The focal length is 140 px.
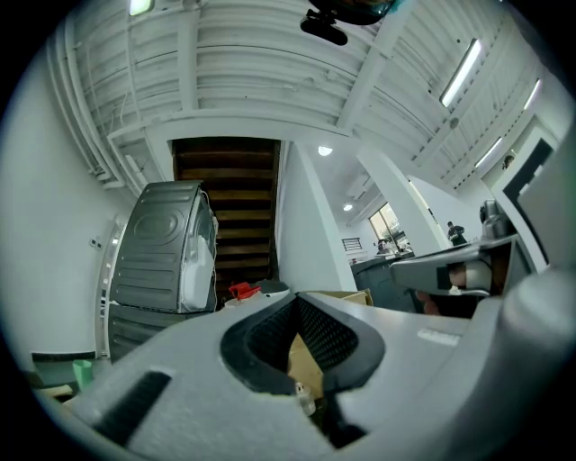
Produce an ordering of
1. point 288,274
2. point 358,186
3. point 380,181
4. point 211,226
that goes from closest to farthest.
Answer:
1. point 211,226
2. point 380,181
3. point 288,274
4. point 358,186

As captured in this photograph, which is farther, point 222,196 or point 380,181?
point 222,196

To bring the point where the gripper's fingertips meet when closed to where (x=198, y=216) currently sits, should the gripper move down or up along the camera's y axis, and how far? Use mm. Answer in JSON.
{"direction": "up", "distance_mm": 133}

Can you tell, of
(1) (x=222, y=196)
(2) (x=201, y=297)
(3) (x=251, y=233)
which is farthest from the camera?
(3) (x=251, y=233)

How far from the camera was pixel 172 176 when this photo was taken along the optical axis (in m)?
1.302

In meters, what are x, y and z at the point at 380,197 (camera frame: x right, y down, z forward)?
(4.151, -1.479, 5.770)

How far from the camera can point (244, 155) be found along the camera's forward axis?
1.406 meters

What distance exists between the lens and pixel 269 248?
2.114 meters

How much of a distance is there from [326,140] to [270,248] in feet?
5.512

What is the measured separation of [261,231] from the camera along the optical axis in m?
1.977

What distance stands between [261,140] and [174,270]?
5.400 ft

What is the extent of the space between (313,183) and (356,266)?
0.703 m

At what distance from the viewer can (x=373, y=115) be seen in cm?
130.3

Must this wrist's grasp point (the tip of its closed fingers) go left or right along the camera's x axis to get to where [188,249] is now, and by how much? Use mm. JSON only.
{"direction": "left", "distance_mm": 596}

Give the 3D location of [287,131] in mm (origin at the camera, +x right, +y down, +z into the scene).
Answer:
(-57, -1003, 1236)

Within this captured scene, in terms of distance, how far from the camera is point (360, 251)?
7.203 meters

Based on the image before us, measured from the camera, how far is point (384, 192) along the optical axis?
4.053 ft

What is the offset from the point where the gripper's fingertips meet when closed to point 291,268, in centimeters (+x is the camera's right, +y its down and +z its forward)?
(-3.1, 43.1, 149.0)

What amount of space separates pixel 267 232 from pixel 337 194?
187.27 inches

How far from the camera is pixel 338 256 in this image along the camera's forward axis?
751 mm

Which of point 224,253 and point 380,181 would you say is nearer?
point 380,181

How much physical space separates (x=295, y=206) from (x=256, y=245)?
41.33 inches

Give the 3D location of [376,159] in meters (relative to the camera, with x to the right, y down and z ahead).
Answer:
(0.921, -0.760, 1.272)

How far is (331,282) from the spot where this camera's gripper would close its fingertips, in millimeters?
724

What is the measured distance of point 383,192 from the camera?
1.245m

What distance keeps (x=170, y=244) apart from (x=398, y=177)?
5.957 ft

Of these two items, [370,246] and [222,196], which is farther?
[370,246]
